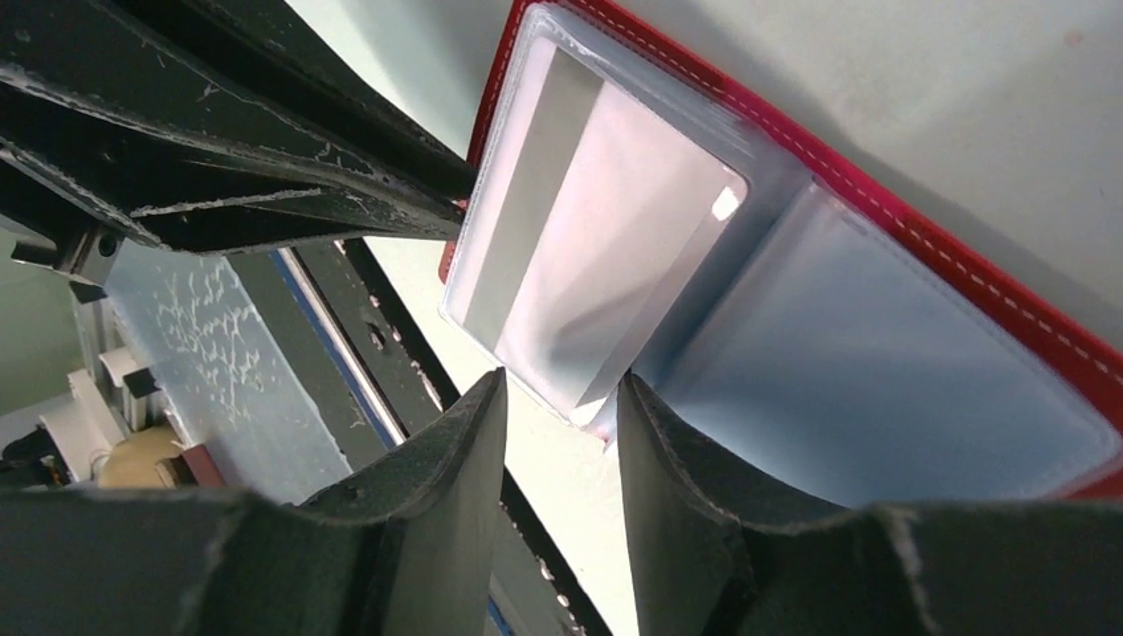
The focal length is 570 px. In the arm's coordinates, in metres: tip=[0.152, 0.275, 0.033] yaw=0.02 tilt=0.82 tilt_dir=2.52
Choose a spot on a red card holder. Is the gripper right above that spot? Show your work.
Red card holder: pixel (1058, 341)
Where the gripper would land: (565, 379)
Error right in the picture ≈ 0.093 m
Error up in the picture ≈ 0.034 m
Picture right, in the arm's axes = (cos(yaw), sin(yaw)) = (cos(0.02), sin(0.02)) = (1.000, 0.020)
Picture up, in the arm's axes = (-sin(yaw), cos(yaw)) = (-0.020, 1.000)
Move = error right × picture right + error up × picture up = 0.093 × (1.000, 0.020) + 0.034 × (-0.020, 1.000) = (0.092, 0.036) m
Goal = tip + move = (0.152, 0.275) + (0.092, 0.036) = (0.244, 0.311) m
Length of the move = √(0.092² + 0.036²) = 0.099 m
Lined up (within 0.02 m)? 0.099 ≥ 0.02, so no
